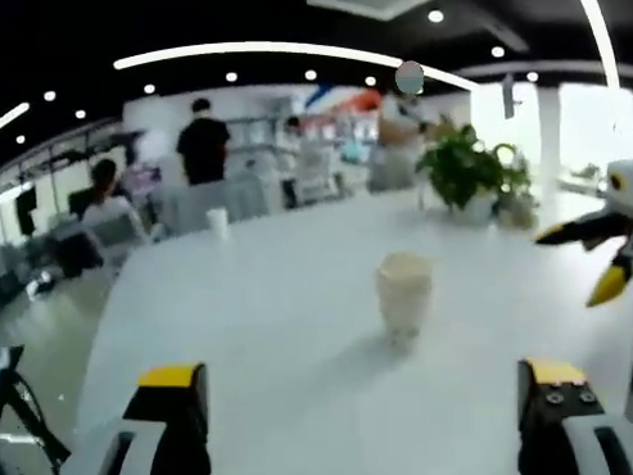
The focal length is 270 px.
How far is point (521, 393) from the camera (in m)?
0.086
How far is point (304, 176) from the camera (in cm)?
299.1
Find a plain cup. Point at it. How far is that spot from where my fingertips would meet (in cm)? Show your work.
Where the fingertips would meet: pixel (350, 355), depth ≈ 12.4 cm
Plain cup: pixel (411, 280), depth ≈ 30.4 cm
Ahead = object depth − fingertip depth = 30.4 − 12.4 = 18.0 cm
Right of the fingertips ≈ 6.6 cm
Down from the fingertips ≈ -1.5 cm
Distance = √(ahead² + right² + down²) = √(18.0² + 6.6² + (-1.5)²) = 19.2 cm
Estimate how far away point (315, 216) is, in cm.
105.3
